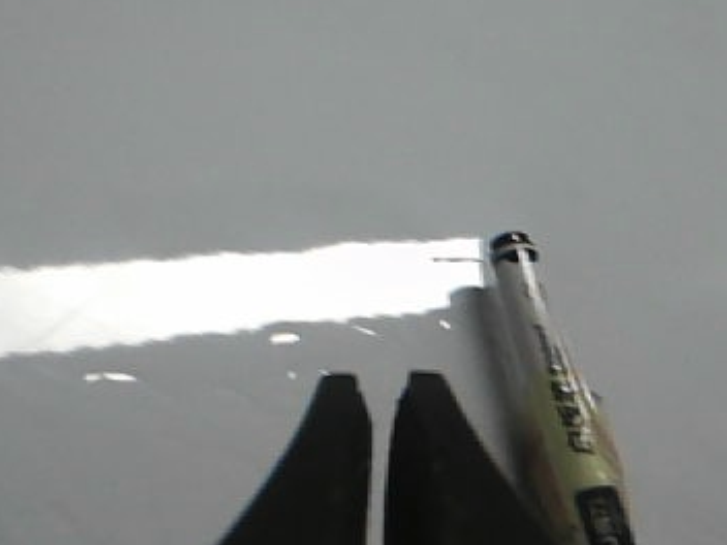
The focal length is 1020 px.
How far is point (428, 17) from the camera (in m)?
0.402
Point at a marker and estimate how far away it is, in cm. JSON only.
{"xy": [571, 457], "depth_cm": 28.2}
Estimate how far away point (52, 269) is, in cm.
28.7
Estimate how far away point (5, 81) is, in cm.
31.5
